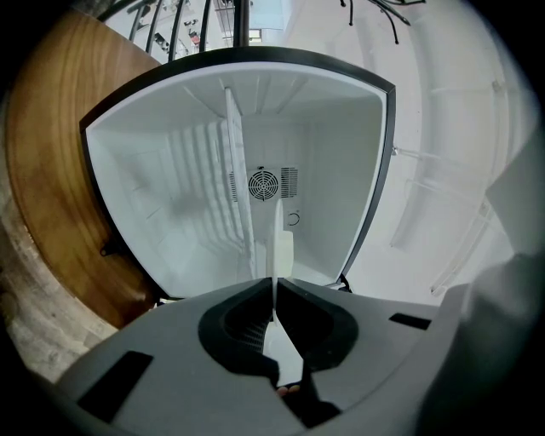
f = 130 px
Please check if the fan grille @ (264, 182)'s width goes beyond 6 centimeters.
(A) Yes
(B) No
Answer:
A
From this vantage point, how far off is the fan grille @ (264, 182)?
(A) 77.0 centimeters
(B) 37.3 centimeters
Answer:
B
